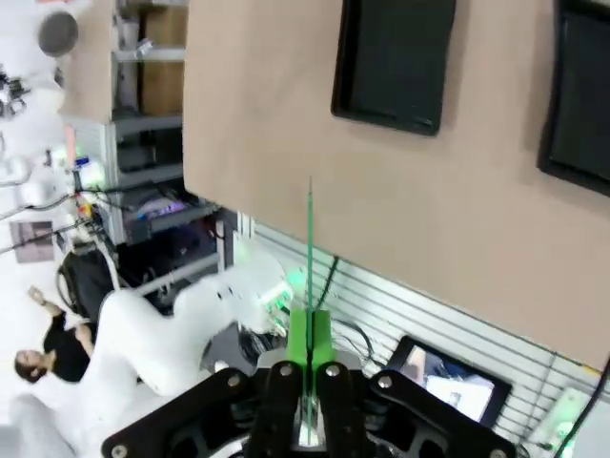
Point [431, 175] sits 381 millimeters from the camera.
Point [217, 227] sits 2182 millimeters from the camera.
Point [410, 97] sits 366 millimeters from the camera.
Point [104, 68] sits 1157 millimeters from the camera.
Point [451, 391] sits 531 millimeters from the camera.
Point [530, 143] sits 296 millimeters from the camera.
